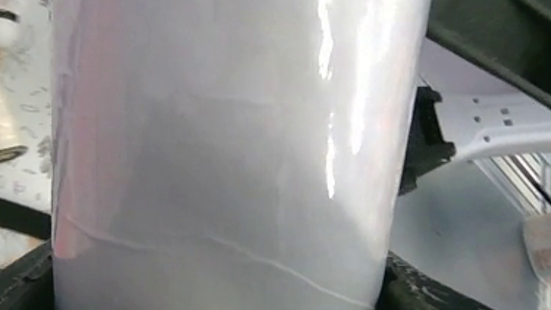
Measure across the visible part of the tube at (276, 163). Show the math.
Real size ~ 5.7 cm
Edge pixels: (55, 163), (401, 163)
Size in the image = 401 - 55 = 346 px
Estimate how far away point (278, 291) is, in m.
0.085
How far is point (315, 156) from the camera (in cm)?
8.1
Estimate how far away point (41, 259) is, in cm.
11.7
